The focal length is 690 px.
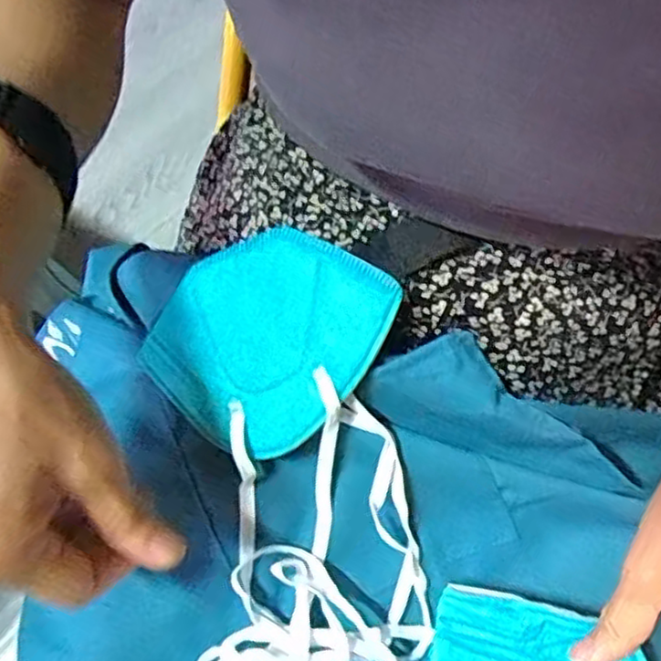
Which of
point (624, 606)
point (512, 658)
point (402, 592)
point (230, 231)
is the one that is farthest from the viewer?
point (230, 231)

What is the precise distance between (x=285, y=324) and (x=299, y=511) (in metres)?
0.099

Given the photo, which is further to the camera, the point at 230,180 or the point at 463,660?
the point at 230,180

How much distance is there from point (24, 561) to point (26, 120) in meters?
0.181

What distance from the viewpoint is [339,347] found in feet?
1.099

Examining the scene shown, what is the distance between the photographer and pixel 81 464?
0.273 meters

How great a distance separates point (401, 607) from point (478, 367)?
0.137m

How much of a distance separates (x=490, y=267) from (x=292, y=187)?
4.52 inches

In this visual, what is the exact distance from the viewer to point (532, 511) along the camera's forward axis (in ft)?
1.143

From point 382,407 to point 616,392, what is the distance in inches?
5.14

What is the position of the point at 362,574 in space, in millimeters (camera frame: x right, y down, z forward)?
(18, 130, 360)

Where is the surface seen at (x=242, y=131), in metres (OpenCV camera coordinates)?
(-0.051, -0.117, 0.429)

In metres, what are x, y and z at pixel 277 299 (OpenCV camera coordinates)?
(-0.026, -0.014, 0.349)

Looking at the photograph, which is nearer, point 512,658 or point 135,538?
point 135,538

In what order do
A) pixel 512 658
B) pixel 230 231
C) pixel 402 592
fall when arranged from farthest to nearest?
pixel 230 231
pixel 402 592
pixel 512 658

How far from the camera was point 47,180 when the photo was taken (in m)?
0.321

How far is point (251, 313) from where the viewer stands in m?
0.354

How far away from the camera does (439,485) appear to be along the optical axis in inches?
13.98

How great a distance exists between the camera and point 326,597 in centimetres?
34.6

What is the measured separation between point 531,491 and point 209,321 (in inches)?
7.39

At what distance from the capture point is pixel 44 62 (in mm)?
332

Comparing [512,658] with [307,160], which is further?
[307,160]

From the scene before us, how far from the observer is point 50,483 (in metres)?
0.267
